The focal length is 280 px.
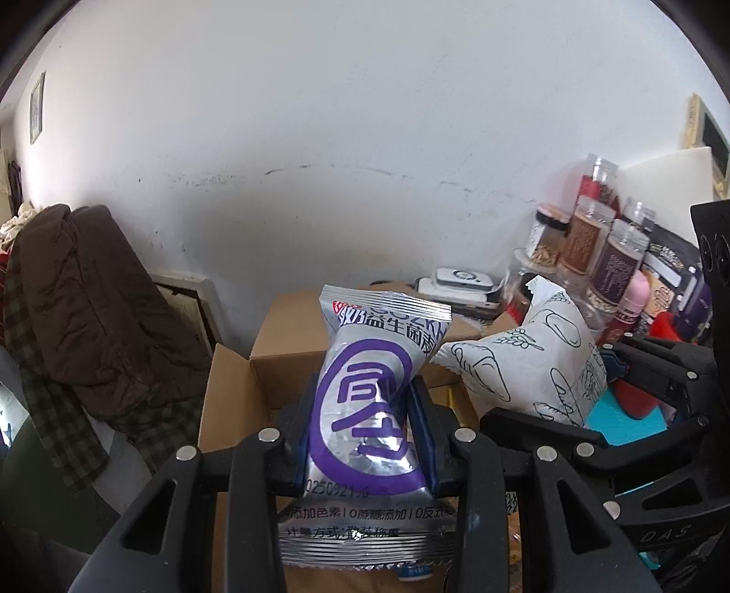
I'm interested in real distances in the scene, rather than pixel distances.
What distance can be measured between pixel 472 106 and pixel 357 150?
0.197 m

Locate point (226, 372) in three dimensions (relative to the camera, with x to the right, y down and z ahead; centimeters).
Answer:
(-10.6, 5.0, 19.4)

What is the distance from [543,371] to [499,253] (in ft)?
1.353

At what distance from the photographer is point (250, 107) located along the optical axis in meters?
0.373

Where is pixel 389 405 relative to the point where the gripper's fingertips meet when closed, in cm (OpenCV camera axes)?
(0.9, -0.3, -4.4)

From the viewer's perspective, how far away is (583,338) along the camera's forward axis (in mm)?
97

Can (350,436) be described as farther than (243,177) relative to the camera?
No

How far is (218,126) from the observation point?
0.401m

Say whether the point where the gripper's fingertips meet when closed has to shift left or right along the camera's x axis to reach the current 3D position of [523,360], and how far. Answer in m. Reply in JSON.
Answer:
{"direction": "right", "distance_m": 0.060}

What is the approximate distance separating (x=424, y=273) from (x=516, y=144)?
11.11 inches

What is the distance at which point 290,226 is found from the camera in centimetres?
50.8

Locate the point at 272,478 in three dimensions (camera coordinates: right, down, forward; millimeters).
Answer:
(-25, 47, 64)

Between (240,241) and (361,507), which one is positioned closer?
(361,507)

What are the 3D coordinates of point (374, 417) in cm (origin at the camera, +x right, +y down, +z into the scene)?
(0.3, 3.2, 7.9)

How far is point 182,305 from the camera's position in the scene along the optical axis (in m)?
0.679

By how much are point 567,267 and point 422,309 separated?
32.6 cm

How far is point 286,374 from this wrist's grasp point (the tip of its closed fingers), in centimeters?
14.1

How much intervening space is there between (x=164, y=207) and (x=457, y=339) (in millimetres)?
712

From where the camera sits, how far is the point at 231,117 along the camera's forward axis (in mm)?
387

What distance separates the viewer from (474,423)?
0.914 feet

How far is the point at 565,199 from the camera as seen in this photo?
0.350 m

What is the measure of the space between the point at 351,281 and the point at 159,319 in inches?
18.43

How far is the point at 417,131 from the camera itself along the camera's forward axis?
360 millimetres

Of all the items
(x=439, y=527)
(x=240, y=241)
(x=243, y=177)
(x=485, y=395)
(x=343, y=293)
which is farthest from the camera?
(x=240, y=241)

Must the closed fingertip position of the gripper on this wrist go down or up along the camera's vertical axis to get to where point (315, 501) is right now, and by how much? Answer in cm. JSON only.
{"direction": "down", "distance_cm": 1.9}

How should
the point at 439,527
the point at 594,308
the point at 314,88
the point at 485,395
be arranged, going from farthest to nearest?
the point at 314,88 → the point at 594,308 → the point at 485,395 → the point at 439,527

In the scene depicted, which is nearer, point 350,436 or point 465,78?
point 350,436
